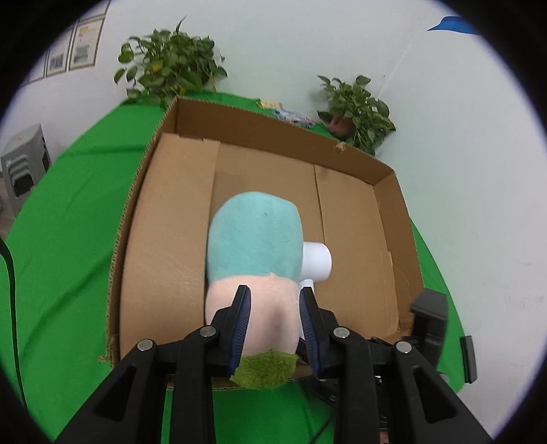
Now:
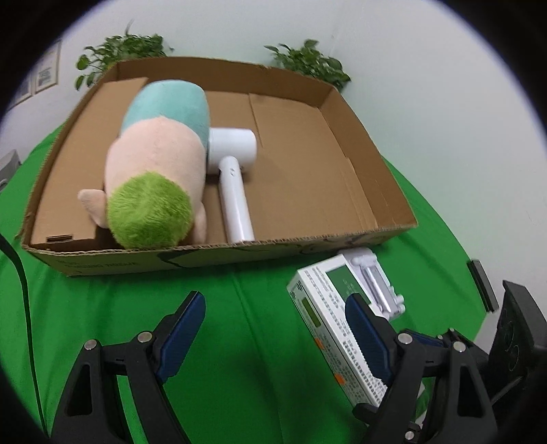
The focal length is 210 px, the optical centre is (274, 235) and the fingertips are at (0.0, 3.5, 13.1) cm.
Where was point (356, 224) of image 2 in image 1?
[382, 325]
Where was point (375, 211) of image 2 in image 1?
[400, 309]
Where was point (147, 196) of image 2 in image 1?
[274, 372]
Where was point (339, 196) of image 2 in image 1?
[379, 293]
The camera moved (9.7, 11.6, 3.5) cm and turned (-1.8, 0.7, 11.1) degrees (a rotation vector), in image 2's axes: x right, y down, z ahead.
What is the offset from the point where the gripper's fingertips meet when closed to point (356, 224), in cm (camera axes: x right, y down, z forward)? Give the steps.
Match in image 1: (382, 325)
Lens distortion: too large to triangulate
Estimated depth ~ 28.7 cm
Right of the camera ~ 11.9 cm
Down from the camera ~ -1.6 cm
From the fingertips = (right, down, depth) - fingertips = (11.9, -1.6, 28.7) - (0.0, 3.5, 13.1) = (11.9, -5.1, 15.6) cm
If I closed now, would that point be between the fingertips? no
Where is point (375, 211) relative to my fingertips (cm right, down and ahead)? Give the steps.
Match in image 1: (400, 309)
Lens distortion: too large to triangulate
Estimated depth ~ 30.0 cm
Right of the camera ~ 15.9 cm
Down from the camera ~ -3.9 cm
From the fingertips = (right, down, depth) - fingertips = (15.9, -3.9, 30.0) - (0.0, 3.5, 13.1) = (15.9, -7.4, 16.9) cm
If I closed now, would that point be between the fingertips? no
